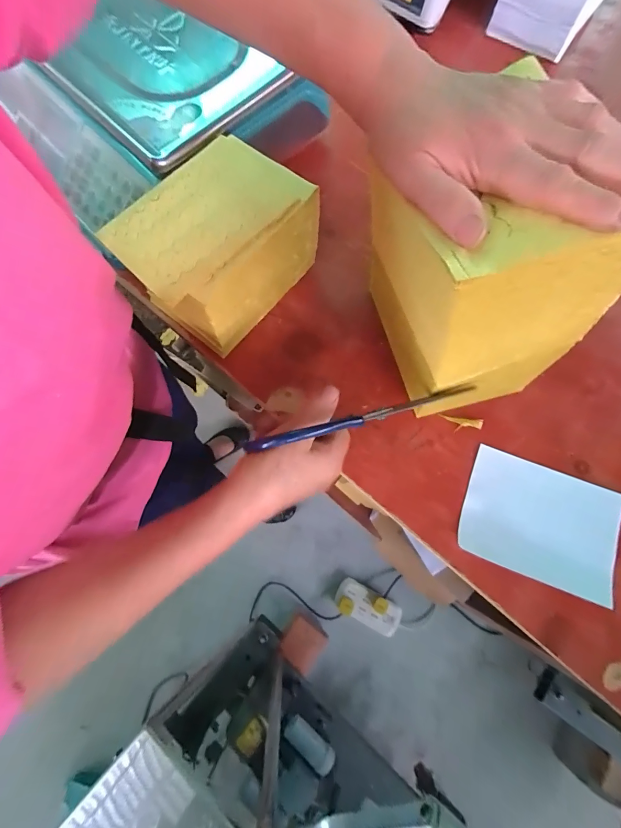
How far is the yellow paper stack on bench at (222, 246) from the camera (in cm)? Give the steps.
Edge pixels: (156, 310), (294, 174)
True size ≈ 20.6 cm
Apparent size = √((294 − 156)² + (310 − 174)²) = 194 px
Focal length ≈ 350 px
Distance from the camera = focal length × true size / apparent size = 350 × 20.6 / 194 = 37.2 cm
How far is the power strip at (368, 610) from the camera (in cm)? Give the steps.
Edge pixels: (337, 590), (399, 626)
True size ≈ 23.1 cm
Apparent size = √((399 − 337)² + (626 − 590)²) = 72 px
Distance from the camera = focal length × true size / apparent size = 350 × 23.1 / 72 = 112.3 cm
